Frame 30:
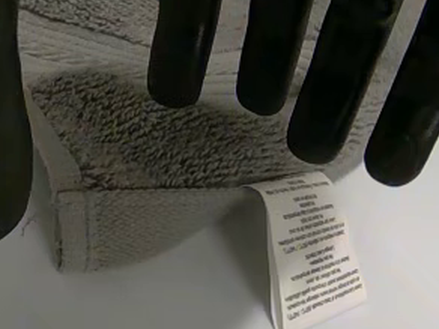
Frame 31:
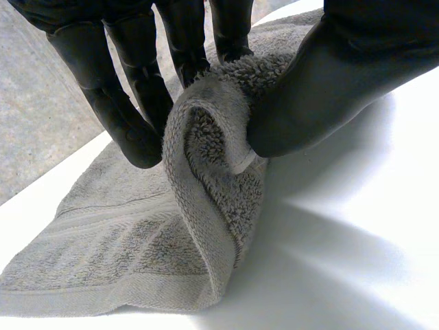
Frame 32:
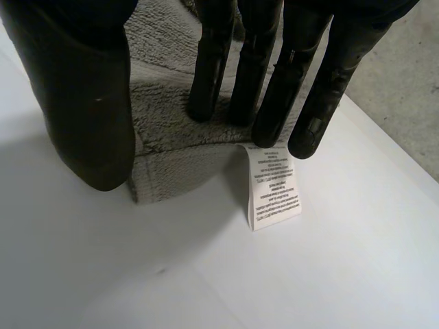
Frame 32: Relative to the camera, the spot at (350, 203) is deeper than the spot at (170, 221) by 104mm.
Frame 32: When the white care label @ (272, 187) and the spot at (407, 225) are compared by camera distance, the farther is the spot at (407, 225).
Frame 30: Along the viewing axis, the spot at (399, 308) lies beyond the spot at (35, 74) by 34mm.
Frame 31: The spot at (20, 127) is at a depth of 548mm.
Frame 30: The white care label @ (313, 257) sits 178mm from the camera.
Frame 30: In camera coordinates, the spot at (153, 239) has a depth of 154mm.
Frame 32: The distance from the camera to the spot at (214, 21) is 131mm.
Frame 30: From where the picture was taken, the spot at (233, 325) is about 153mm away.
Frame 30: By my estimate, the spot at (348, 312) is 185mm from the camera.
